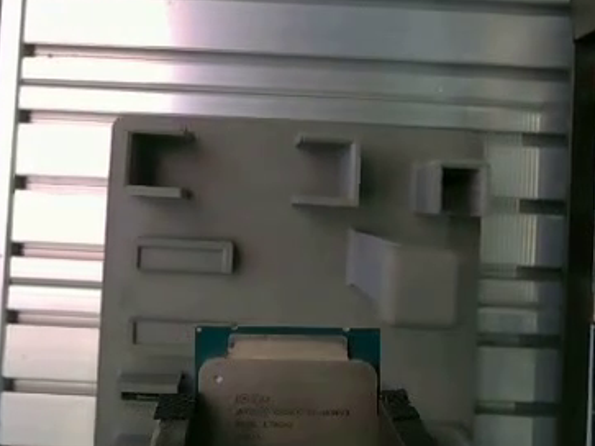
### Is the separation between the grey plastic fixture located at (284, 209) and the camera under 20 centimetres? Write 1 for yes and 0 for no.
0

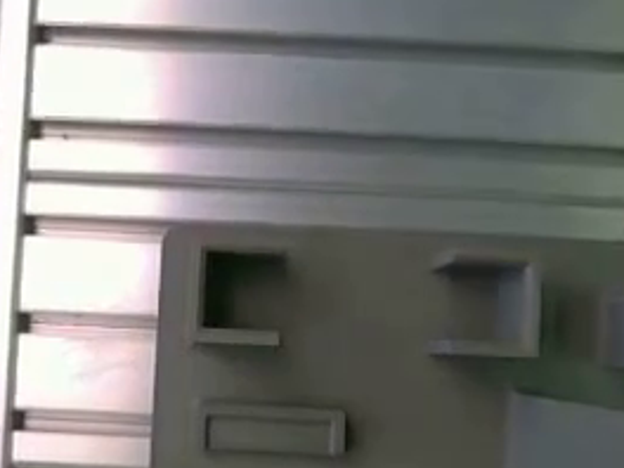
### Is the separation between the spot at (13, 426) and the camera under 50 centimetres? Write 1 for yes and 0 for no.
1

